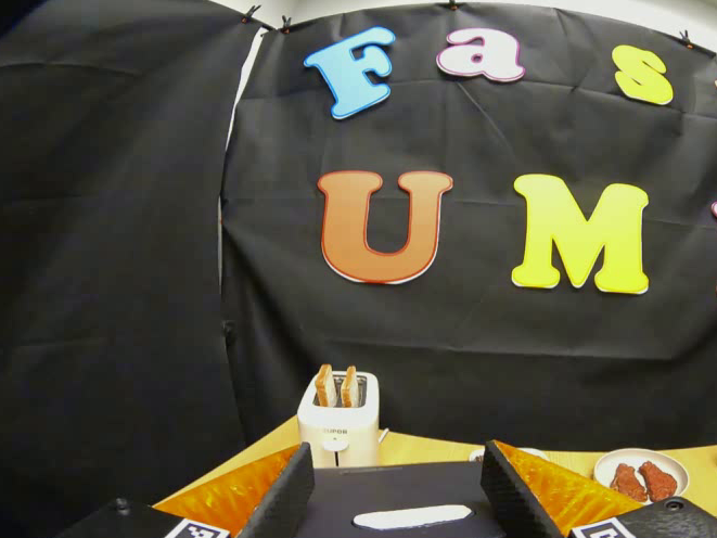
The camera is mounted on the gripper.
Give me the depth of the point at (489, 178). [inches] 30.2
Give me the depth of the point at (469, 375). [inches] 30.0
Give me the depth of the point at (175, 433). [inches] 28.6
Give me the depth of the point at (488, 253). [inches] 30.2
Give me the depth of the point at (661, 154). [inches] 23.6
